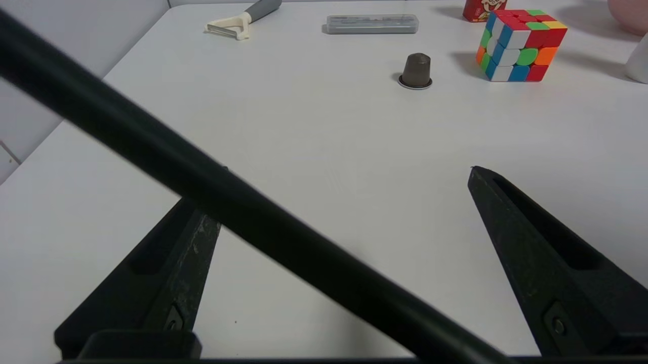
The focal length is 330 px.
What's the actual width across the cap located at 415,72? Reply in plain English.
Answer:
Looks like 2.7 cm.
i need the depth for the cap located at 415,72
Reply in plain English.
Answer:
The camera is 33.5 cm from the cap located at 415,72.
